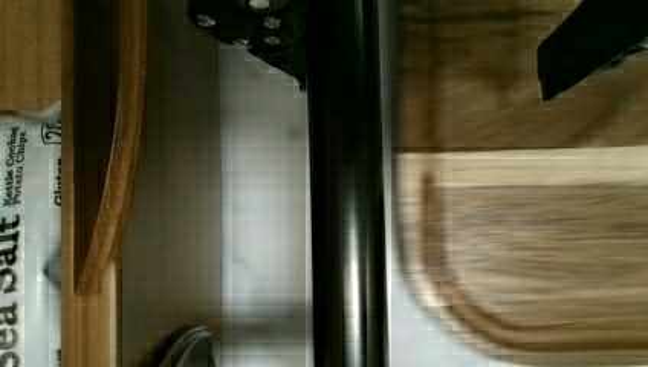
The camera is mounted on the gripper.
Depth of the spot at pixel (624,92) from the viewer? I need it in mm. 199 mm.
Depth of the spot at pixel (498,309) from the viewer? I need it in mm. 196 mm.
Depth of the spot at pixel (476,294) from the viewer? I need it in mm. 196 mm.
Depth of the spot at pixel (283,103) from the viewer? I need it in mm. 215 mm.
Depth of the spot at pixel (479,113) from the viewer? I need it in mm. 199 mm.
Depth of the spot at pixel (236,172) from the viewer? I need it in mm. 214 mm.
